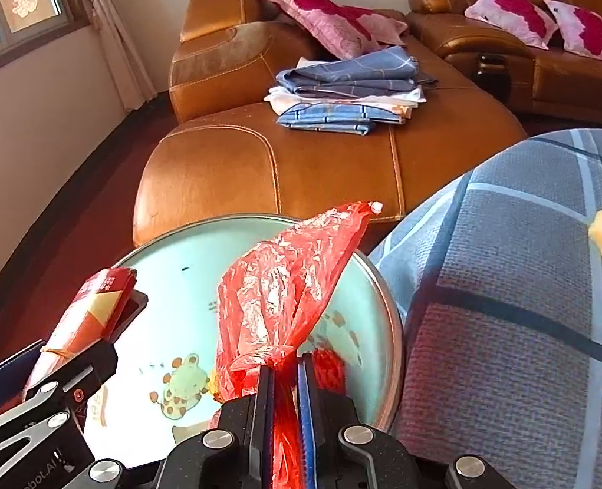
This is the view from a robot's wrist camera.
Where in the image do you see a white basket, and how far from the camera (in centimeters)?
I can't answer that: there isn't a white basket in the photo.
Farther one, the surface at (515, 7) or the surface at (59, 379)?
Looks like the surface at (515, 7).
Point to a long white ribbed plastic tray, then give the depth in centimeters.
This photo doesn't show any long white ribbed plastic tray.
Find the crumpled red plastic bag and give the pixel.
(279, 279)
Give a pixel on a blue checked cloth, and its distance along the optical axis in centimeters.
(521, 361), 13.5 centimeters
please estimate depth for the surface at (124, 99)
It's roughly 215.6 centimeters from the lens.
